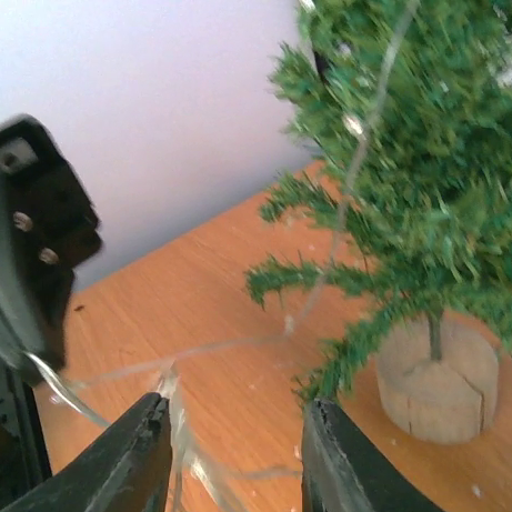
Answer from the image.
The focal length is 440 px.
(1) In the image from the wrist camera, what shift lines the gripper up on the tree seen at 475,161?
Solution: You'd go 12.3 centimetres right and 1.6 centimetres up.
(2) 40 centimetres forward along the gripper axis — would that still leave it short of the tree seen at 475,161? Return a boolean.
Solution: False
